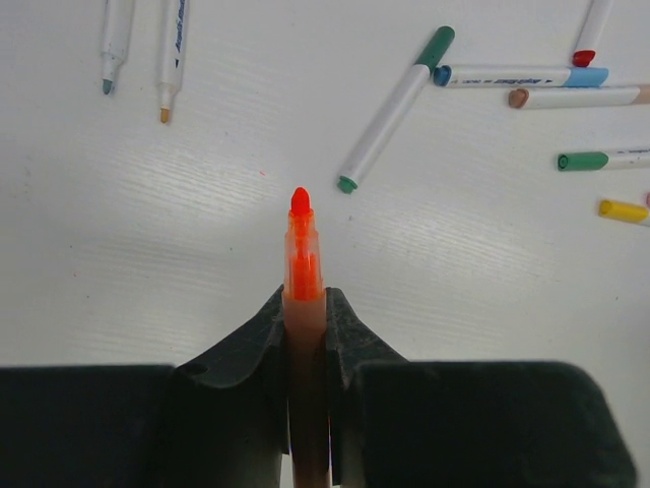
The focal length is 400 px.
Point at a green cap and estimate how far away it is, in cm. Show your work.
Location: (572, 162)
Edge pixels: (558, 161), (607, 161)
Apparent size = 607 - 558 = 49 px
Real size ~ 3.4 cm
Distance = focal length * real size / apparent size = 400 * 3.4 / 49 = 27.8 cm
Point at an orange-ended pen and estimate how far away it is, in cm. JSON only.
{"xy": [303, 297], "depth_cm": 10.8}
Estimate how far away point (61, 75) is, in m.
0.221
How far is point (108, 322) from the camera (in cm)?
23.6
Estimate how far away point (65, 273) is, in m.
0.230
